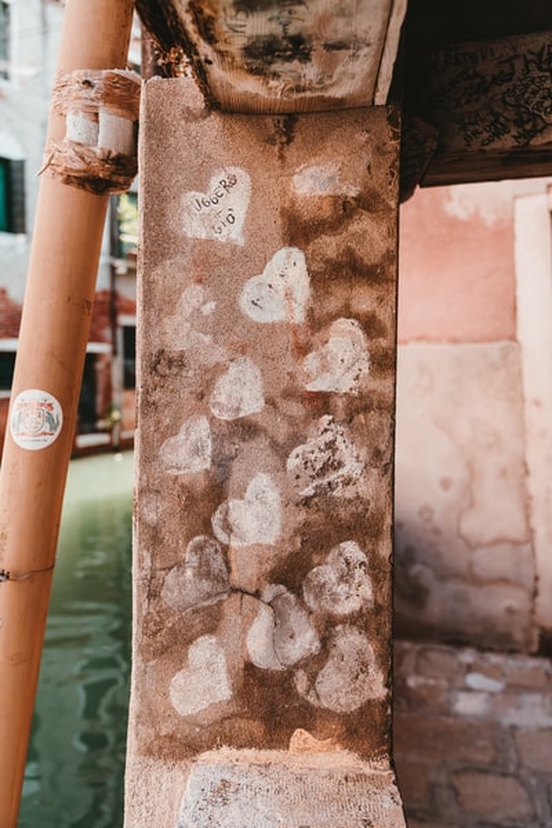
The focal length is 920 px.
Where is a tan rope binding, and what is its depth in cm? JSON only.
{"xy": [95, 130], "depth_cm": 113.4}
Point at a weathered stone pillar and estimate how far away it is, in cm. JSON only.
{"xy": [264, 465], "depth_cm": 104.0}
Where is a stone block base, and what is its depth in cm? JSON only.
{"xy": [289, 791], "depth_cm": 97.4}
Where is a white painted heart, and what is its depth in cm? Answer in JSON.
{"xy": [344, 674], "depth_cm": 102.8}
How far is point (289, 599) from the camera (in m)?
1.035
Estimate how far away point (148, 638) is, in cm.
103.8
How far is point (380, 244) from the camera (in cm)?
103.5
